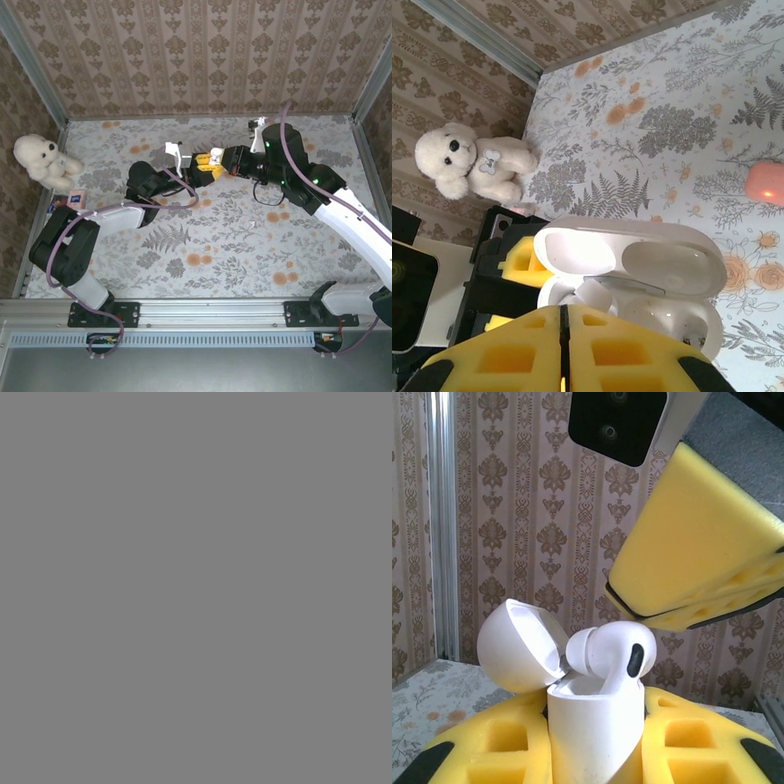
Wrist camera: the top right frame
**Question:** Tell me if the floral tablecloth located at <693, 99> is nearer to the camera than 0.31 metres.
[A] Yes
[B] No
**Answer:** [B]

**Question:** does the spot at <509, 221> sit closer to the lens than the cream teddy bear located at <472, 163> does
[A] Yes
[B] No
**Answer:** [A]

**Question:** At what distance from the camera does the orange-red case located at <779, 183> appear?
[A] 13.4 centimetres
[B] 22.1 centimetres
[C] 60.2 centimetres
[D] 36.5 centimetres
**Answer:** [D]

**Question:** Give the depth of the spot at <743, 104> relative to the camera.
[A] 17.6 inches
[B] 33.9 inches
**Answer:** [A]

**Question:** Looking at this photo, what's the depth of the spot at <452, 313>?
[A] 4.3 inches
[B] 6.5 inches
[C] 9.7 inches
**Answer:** [B]

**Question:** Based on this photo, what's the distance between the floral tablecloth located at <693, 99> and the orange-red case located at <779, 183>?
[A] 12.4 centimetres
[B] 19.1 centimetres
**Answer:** [B]

